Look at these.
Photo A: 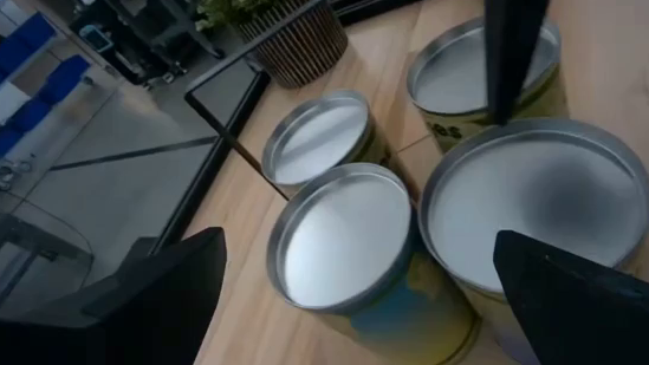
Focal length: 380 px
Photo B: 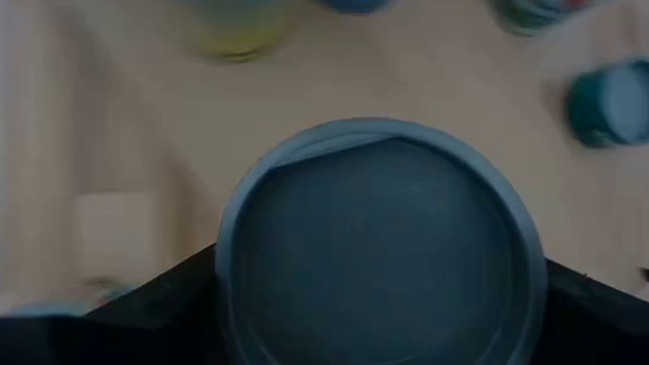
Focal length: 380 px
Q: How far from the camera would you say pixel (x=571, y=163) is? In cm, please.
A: Approximately 28.3cm.
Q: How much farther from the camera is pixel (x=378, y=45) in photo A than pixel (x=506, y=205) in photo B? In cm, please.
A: 43.5cm.
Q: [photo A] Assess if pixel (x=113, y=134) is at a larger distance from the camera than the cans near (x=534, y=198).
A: Yes.
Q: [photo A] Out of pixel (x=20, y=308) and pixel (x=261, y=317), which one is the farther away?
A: Pixel (x=20, y=308).
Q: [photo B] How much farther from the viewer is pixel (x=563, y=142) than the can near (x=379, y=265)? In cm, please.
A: Approximately 19.9cm.
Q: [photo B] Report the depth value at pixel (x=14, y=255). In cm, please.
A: Approximately 20.6cm.
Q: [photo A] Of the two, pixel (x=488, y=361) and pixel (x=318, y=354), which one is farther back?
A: Pixel (x=318, y=354).
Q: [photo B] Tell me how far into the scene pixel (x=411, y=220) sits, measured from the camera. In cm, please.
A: Approximately 8.2cm.
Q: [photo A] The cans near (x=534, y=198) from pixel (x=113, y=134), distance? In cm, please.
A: Approximately 428.1cm.
